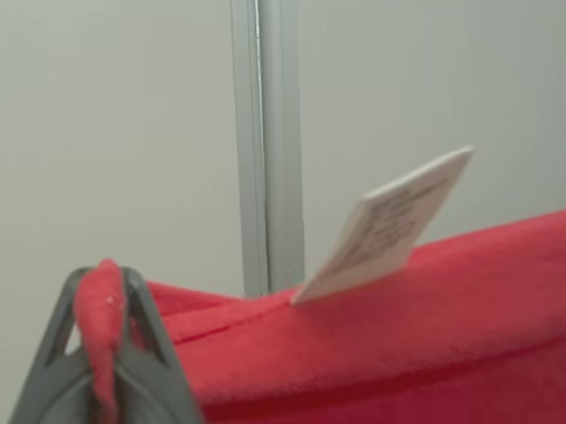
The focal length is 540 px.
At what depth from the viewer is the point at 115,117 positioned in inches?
20.39

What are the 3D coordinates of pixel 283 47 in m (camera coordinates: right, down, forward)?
(-0.003, -0.168, 0.582)

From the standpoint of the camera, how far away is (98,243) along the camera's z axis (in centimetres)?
50.9

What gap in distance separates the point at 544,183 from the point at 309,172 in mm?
280

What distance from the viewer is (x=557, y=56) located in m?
0.703

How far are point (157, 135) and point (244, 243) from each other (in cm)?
14.6

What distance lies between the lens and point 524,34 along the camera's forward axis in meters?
0.686

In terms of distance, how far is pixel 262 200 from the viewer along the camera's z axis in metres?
0.590

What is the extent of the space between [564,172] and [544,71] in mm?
117

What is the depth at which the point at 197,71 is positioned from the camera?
55.3cm

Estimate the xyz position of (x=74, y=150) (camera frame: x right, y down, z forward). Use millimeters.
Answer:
(-199, -63, 500)

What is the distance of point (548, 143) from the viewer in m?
0.711

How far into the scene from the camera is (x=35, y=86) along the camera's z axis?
0.477m

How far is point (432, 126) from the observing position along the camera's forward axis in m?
0.655

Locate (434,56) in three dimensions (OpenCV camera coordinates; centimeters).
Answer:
(15.3, -16.5, 65.1)

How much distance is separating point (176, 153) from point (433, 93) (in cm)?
28.8
